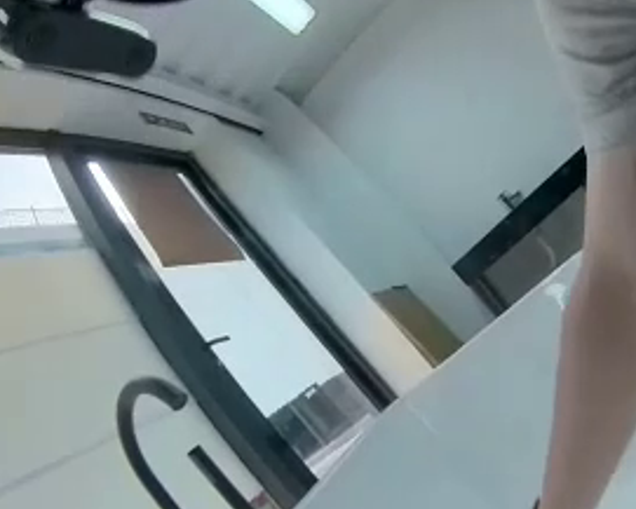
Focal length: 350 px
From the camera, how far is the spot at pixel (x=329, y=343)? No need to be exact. 1.87 metres
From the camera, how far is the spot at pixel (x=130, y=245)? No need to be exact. 1.52 metres
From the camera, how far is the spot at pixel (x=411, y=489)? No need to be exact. 0.59 metres
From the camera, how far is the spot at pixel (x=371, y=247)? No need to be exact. 2.42 metres
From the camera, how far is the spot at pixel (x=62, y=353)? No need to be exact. 1.00 metres
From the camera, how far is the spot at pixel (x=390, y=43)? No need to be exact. 2.61 metres
